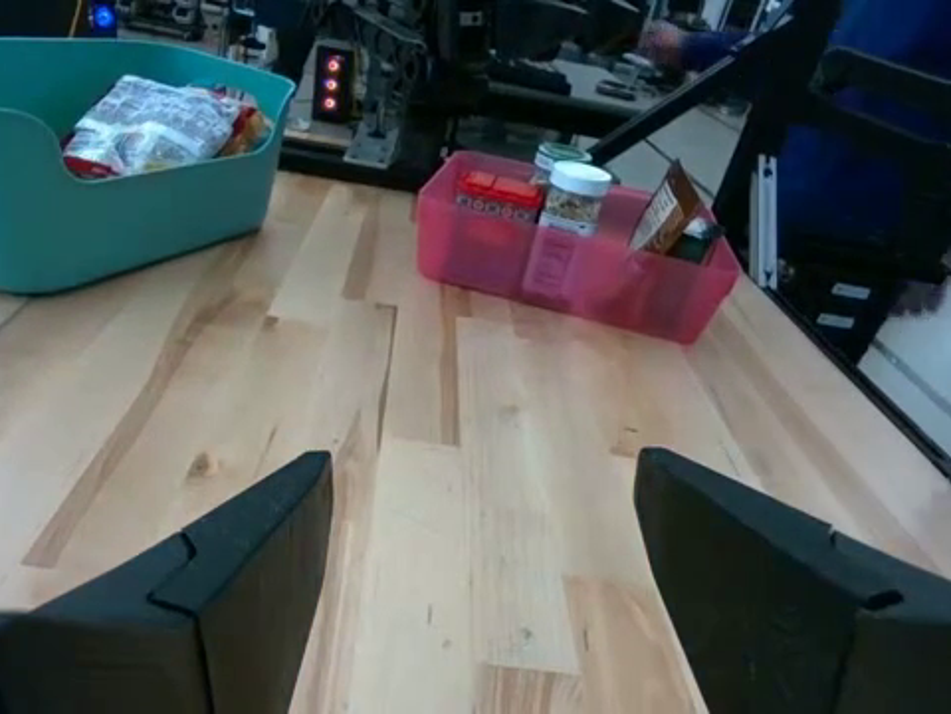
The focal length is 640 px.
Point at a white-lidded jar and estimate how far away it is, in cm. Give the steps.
Pixel: (579, 181)
Endpoints: (568, 230), (585, 162)
Size in pixels = √((585 - 568)² + (230 - 162)²) = 70 px
Physical size ≈ 5.2 cm
Distance = focal length × physical size / size in pixels = 640 × 5.2 / 70 = 47.5 cm
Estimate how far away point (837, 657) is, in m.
0.062
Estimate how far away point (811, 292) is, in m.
0.769
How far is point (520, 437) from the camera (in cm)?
36.8
